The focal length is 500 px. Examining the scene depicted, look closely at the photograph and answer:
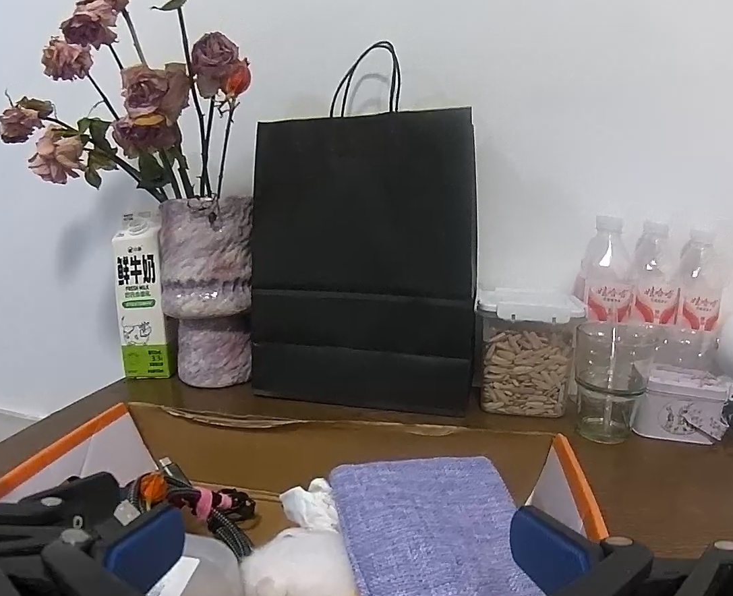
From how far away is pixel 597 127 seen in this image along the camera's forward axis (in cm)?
55.7

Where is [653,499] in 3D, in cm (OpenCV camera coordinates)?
(24.2, 15.6, 34.3)

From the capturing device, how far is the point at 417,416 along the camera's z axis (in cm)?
53.3

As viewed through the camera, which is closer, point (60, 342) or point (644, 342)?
point (644, 342)

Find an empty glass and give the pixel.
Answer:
[611,382]

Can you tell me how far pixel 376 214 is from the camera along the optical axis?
0.536 meters

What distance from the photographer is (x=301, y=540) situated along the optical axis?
230 mm

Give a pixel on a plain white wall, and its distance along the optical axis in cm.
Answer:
(551, 38), 55.2 cm

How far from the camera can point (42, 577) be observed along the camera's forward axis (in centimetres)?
6.4

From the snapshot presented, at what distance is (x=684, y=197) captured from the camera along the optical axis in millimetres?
537

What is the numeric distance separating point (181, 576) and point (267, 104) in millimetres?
625

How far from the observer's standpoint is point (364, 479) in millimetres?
257

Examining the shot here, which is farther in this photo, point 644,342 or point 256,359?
point 256,359

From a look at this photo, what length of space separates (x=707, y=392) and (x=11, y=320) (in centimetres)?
119.2

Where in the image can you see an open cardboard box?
[574,483]

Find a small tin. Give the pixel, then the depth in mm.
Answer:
(682, 414), 449 mm

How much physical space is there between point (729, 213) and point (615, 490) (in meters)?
0.414

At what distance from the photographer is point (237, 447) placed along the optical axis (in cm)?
35.3

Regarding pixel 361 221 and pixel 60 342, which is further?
pixel 60 342

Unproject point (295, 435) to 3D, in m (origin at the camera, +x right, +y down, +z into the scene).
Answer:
(-0.050, 0.096, 0.342)

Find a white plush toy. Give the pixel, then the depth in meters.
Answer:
(298,571), 0.207 meters

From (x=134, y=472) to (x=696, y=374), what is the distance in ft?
1.901

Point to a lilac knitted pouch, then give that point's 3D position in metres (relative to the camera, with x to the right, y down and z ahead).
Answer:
(429, 537), at (0.030, 0.109, 0.210)
